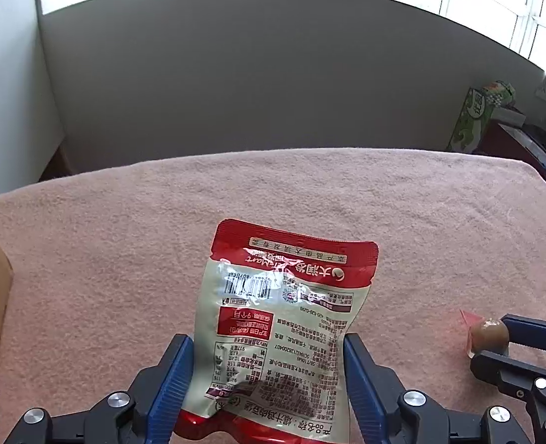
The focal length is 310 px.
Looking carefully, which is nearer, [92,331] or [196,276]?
[92,331]

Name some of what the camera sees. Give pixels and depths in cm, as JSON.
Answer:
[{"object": "red-and-white snack pouch", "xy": [287, 328], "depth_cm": 11.1}, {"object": "egg", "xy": [489, 331], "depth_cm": 13.6}, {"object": "green carton", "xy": [479, 114], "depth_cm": 73.9}]

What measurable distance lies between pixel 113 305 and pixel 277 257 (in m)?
0.11

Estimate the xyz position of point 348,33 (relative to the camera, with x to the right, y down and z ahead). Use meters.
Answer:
(0.176, -0.450, 0.609)

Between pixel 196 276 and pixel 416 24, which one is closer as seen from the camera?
pixel 196 276

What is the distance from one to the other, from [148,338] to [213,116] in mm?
639

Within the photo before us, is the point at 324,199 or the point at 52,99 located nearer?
the point at 324,199

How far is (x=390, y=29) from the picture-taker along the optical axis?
0.61 m

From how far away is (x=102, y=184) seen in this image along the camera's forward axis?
25.0cm

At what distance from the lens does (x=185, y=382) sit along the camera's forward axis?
0.310 ft

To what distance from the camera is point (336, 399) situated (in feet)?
0.33

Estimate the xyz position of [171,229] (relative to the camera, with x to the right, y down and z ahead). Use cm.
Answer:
(-7.4, 0.5, 21.3)

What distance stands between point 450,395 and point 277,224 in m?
0.17

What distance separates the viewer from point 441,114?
2.647ft

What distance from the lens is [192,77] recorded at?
619 millimetres

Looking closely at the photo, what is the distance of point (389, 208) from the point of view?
9.84 inches

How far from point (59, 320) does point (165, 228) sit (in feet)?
0.33

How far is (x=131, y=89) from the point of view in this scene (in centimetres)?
59.9
